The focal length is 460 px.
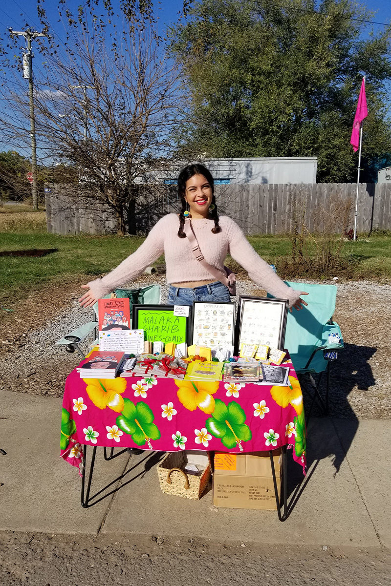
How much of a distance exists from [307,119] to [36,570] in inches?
952

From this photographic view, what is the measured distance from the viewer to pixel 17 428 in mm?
3672

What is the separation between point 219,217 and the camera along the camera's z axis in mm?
3189

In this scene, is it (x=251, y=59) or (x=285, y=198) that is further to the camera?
(x=251, y=59)

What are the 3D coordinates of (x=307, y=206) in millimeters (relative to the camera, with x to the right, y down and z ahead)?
(3982, -3080, 16312)

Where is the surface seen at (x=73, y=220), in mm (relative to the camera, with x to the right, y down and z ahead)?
(-4405, -2594, 16531)

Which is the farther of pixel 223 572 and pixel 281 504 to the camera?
pixel 281 504

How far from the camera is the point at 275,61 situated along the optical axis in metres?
21.3

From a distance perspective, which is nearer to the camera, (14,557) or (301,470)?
(14,557)

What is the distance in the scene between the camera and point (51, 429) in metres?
3.65

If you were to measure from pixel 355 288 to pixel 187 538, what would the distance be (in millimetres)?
6599

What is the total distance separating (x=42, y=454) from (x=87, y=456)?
33 cm

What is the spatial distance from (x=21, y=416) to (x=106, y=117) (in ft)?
38.1

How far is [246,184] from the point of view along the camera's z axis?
16.3 meters

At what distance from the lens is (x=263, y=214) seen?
16609 millimetres

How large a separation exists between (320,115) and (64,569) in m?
24.3

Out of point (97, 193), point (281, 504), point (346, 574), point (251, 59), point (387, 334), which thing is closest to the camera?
point (346, 574)

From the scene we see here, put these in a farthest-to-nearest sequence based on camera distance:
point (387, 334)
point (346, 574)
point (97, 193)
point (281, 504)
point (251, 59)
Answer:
point (251, 59) → point (97, 193) → point (387, 334) → point (281, 504) → point (346, 574)

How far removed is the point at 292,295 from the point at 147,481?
1.55 meters

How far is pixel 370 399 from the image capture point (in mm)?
4188

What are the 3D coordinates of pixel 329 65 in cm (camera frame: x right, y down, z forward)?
(666, -1133, 2289)

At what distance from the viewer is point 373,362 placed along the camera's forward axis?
504 centimetres

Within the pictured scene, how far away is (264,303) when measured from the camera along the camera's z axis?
2.83 metres
